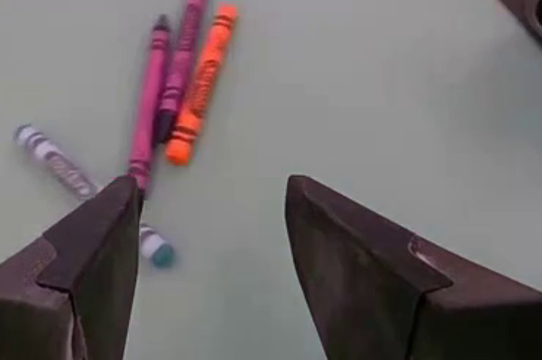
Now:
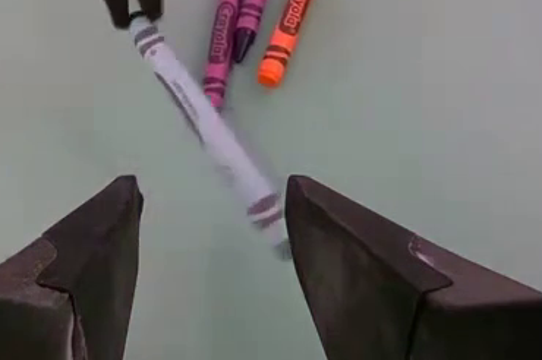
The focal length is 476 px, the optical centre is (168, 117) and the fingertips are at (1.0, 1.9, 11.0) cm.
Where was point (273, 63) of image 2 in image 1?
[180, 144]
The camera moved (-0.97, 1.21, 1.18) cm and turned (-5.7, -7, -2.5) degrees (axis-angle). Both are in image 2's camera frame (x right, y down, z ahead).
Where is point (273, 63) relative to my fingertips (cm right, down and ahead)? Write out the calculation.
Match in image 1: (180, 144)
Lens distortion: small
With the camera's turn undone = (180, 144) rotated by (5.7, 7, 2.5) degrees = (238, 98)
Disparity in x = 238 - 273 = -35 px
Pixels from centre = 238 - 168 = 70 px
Depth = (focal length * move right - pixels from centre * move ahead) / disparity = (476 * (-0.97) - 70 * 1.18) / (-35) = (-461.72 - 82.6) / (-35) = -544.32 / (-35) = 15.6 cm
Right of the camera = (x - centre x) * depth / focal length = (273 - 168) * 15.6 / 476 = 3.4 cm
Down from the camera = (y - centre y) * depth / focal length = (63 - 117) * 15.6 / 476 = -1.8 cm
From the fingertips = (right, down, depth) - fingertips = (3.4, -1.8, 15.6) - (1.0, 1.9, 11.0) = (2.4, -3.7, 4.6) cm
Between the fingers? no
